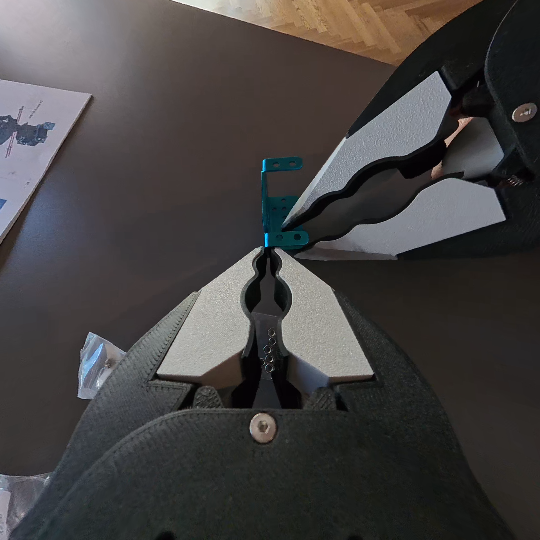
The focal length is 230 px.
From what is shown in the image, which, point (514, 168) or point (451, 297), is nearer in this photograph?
point (514, 168)

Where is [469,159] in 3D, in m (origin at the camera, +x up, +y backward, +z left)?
(0.053, -0.110, -0.097)

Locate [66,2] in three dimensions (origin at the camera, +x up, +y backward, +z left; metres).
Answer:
(0.308, -0.261, 0.234)

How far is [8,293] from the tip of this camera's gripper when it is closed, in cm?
19.5

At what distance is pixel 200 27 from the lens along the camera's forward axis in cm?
23.6

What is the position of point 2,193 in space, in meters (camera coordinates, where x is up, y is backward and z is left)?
(0.065, -0.191, 0.226)

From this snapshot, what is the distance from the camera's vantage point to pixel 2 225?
18.1 cm

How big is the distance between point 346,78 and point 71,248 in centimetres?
27.6

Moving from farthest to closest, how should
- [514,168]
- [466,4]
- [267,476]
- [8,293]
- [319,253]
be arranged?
1. [466,4]
2. [8,293]
3. [319,253]
4. [514,168]
5. [267,476]

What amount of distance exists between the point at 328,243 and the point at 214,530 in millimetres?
119

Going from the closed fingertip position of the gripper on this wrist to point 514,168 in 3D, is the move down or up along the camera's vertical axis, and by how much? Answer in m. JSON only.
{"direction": "up", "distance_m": 0.024}

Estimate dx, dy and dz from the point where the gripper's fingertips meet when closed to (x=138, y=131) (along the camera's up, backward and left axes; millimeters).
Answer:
(110, -51, 117)

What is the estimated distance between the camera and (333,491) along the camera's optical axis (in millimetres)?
41

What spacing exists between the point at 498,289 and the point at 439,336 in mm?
52

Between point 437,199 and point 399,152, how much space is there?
1.08 inches

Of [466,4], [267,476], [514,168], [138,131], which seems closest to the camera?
[267,476]

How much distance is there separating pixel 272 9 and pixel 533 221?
2792mm

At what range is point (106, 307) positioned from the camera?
0.16 metres

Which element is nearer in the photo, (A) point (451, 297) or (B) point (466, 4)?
(A) point (451, 297)

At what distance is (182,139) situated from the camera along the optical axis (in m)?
0.20

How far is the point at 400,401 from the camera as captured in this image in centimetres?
5.8

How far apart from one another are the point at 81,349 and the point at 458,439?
23.5cm

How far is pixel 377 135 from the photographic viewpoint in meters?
0.11

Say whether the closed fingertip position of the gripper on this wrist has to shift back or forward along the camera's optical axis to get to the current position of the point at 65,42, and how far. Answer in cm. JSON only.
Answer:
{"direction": "forward", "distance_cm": 9.0}

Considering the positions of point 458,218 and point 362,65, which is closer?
point 458,218

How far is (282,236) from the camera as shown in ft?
0.42

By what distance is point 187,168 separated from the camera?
19.0 cm
